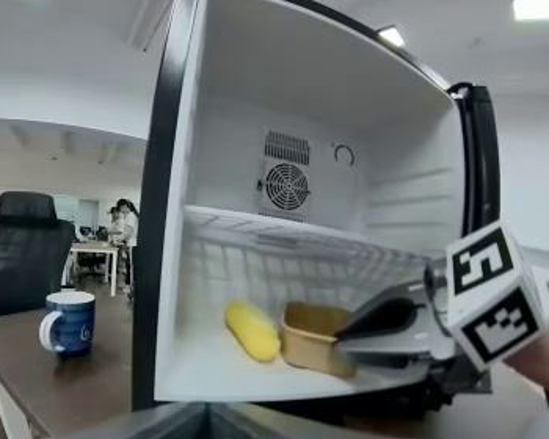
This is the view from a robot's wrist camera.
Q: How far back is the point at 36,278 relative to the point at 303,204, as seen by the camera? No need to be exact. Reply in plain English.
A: How much farther the point at 36,278 is than the point at 303,204 from the camera: 28 cm.
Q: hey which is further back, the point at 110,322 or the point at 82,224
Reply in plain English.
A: When the point at 110,322 and the point at 82,224 are compared by camera distance, the farther is the point at 82,224.
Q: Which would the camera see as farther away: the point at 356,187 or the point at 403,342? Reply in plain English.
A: Of the point at 356,187 and the point at 403,342, the one sitting further away is the point at 356,187.
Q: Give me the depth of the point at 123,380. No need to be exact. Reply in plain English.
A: Judging by eye, the point at 123,380 is 21 cm from the camera.
